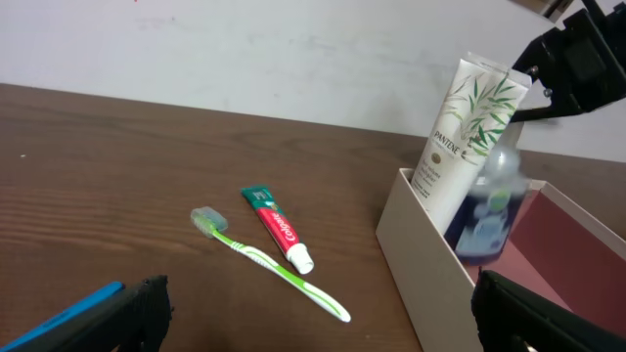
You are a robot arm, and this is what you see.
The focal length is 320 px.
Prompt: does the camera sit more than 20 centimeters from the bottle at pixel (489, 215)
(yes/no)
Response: Yes.

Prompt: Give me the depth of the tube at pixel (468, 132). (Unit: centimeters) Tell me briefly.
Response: The camera is separated from the tube at pixel (468, 132) by 25.1 centimeters.

